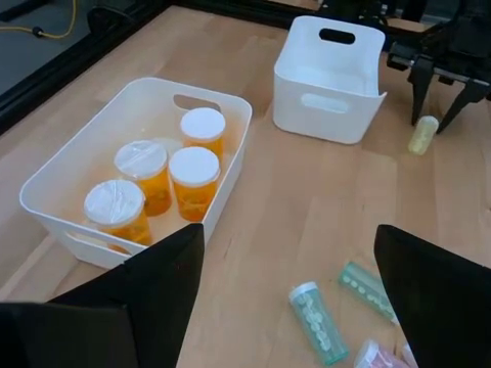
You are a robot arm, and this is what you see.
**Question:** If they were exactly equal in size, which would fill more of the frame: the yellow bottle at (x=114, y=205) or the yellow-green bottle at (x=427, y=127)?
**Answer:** the yellow bottle

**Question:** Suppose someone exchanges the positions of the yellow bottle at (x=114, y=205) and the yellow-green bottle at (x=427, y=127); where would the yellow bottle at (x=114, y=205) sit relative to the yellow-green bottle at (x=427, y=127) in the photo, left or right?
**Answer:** right

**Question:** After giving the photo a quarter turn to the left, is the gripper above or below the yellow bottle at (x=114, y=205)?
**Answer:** above

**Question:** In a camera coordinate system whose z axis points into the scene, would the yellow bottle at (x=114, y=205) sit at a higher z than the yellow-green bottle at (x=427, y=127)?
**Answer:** no

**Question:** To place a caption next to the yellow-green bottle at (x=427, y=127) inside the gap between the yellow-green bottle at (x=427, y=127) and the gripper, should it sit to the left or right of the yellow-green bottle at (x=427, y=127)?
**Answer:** left

